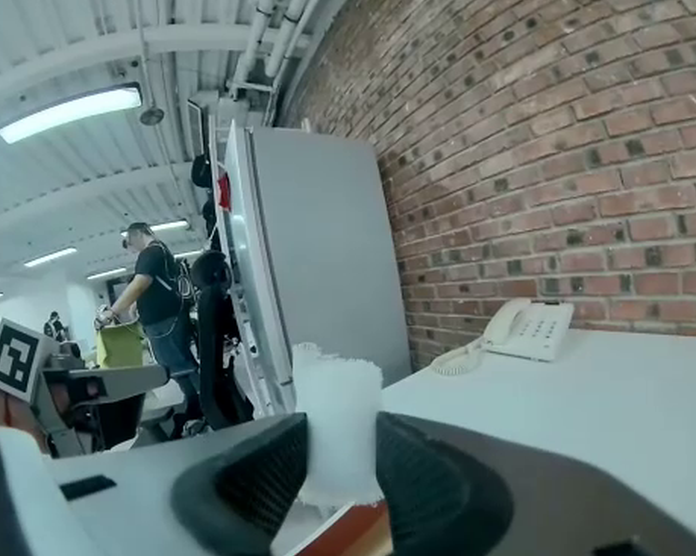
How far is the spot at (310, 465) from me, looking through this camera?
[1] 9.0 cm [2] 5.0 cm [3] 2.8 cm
[1]
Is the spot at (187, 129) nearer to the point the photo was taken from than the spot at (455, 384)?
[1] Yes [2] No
[2]
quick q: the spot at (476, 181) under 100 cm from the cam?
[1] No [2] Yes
[2]
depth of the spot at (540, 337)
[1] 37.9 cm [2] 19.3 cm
[1]
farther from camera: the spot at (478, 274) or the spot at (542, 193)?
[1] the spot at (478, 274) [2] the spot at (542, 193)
[1]
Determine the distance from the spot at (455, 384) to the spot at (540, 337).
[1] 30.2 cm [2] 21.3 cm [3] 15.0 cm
[2]
